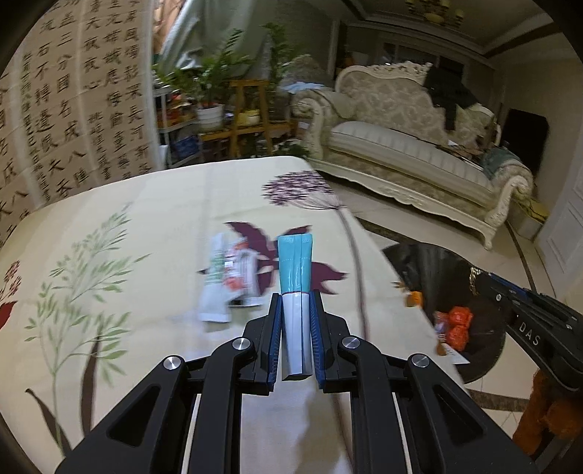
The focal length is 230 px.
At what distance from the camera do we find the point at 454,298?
350 mm

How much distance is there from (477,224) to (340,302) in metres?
1.67

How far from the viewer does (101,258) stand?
204mm

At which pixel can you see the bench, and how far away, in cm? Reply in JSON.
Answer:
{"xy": [144, 217], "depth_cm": 26.9}

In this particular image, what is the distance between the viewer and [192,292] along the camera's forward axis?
187mm

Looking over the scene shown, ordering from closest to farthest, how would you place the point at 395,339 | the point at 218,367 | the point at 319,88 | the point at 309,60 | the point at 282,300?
the point at 218,367 → the point at 282,300 → the point at 395,339 → the point at 319,88 → the point at 309,60

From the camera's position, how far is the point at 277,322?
0.309 feet

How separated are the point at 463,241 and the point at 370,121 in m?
1.27

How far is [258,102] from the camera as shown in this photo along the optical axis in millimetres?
1101

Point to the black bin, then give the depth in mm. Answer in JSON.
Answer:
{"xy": [433, 276], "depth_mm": 363}

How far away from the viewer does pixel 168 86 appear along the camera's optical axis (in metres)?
0.78

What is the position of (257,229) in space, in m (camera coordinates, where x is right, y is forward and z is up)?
(-0.039, 0.261, 0.009)

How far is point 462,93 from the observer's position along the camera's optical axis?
50.03 inches

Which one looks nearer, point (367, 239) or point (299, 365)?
point (299, 365)

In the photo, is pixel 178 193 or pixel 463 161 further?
pixel 463 161

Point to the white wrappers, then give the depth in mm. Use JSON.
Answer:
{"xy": [229, 280], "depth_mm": 181}

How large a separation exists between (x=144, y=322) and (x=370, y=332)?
0.19 m

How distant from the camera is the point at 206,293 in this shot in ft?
0.57

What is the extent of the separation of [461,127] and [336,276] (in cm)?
209.4

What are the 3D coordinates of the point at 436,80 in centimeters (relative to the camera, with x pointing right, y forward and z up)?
(125.7, 132.4, 138.4)
